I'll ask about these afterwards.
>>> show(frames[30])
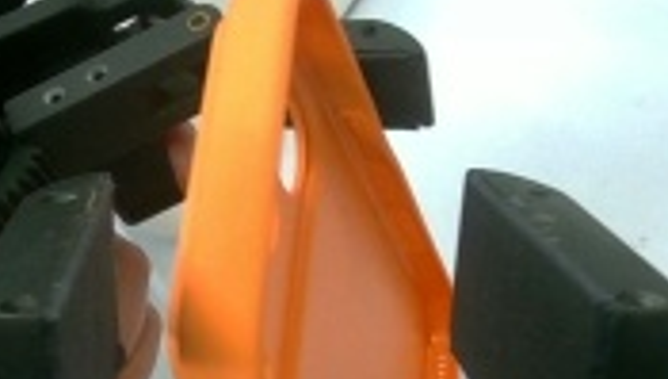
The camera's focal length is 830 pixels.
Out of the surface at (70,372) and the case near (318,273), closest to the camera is the surface at (70,372).
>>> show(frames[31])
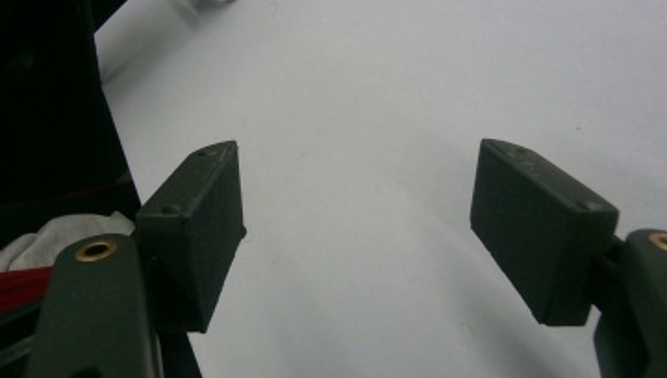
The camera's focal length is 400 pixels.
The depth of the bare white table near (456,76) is 19.6 centimetres.
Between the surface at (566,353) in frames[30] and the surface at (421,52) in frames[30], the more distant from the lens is the surface at (421,52) in frames[30].
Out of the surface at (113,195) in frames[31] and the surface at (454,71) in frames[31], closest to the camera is the surface at (454,71) in frames[31].
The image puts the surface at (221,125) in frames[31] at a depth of 27.4 centimetres.
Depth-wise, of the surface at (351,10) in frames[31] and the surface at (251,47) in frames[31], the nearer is the surface at (351,10) in frames[31].
